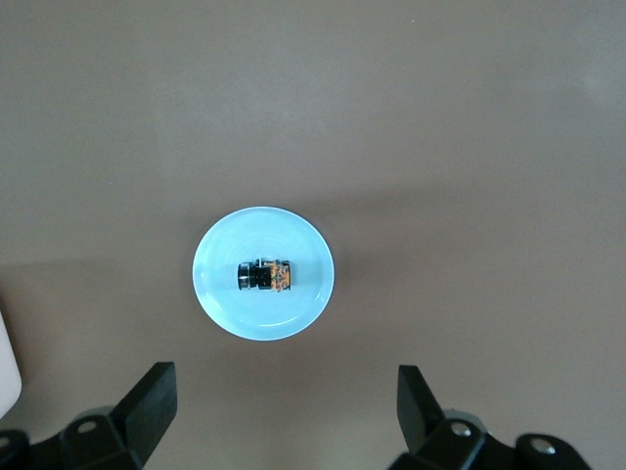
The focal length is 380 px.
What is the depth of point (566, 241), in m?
0.532
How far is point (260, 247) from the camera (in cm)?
50.5
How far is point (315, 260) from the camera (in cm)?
51.1
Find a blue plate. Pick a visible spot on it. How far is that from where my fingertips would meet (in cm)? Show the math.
Where the fingertips would meet: pixel (290, 374), depth ~ 16.4 cm
Blue plate: pixel (250, 234), depth ~ 50.0 cm
Forward = object depth - fingertip depth = 50.0 - 16.4 = 33.6 cm
Right of the fingertips ~ -7.4 cm
Down from the fingertips ~ -6.2 cm
Straight-line distance = sqrt(forward**2 + right**2 + down**2) = sqrt(33.6**2 + (-7.4)**2 + (-6.2)**2) = 35.0 cm
